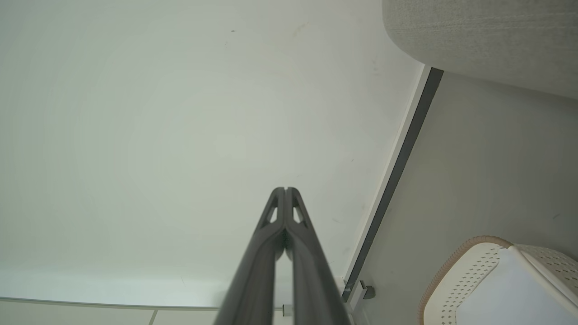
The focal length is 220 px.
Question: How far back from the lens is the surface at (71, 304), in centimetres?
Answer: Approximately 100.9 cm.

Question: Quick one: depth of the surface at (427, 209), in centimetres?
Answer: Roughly 66.7 cm from the viewpoint.

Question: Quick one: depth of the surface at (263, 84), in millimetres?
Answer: It's about 611 mm away.

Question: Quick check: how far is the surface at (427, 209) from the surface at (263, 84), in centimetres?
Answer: I get 61.1 cm.

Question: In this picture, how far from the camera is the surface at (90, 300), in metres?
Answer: Its depth is about 1.089 m.

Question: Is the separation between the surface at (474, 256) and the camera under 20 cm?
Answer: no

